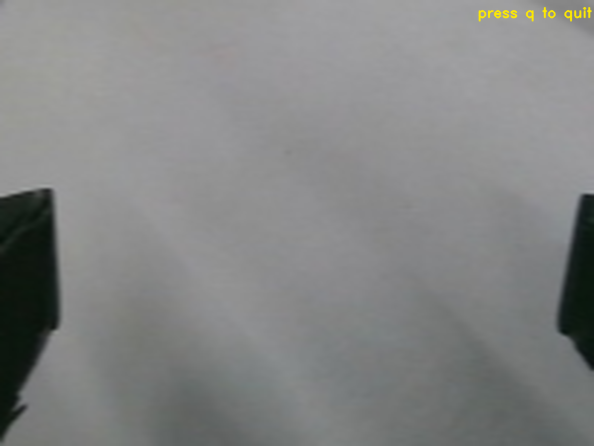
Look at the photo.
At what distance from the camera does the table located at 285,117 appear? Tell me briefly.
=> Looking through the camera, the table located at 285,117 is about 14.7 cm away.
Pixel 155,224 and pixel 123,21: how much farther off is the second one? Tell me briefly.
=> Relative to pixel 155,224, pixel 123,21 is further back by 3.0 cm.
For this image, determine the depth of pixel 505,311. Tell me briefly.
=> Pixel 505,311 appears at a camera distance of 12.4 cm.
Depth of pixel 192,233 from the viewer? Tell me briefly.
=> Looking through the camera, pixel 192,233 is about 13.3 cm away.
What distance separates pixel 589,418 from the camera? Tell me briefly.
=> From the lens, pixel 589,418 is about 11.5 cm away.
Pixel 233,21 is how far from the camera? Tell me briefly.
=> Pixel 233,21 is at a depth of 16.3 cm.
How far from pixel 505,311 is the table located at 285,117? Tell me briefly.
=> Pixel 505,311 lies at a distance from the table located at 285,117 of about 6.4 cm.
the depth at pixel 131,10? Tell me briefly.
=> Pixel 131,10 appears at a camera distance of 16.7 cm.
